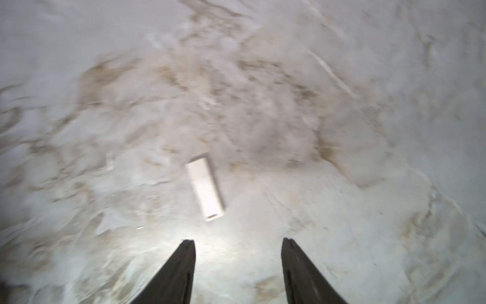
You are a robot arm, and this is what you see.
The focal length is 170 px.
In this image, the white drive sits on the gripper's left.
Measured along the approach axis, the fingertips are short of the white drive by 7.5 cm.
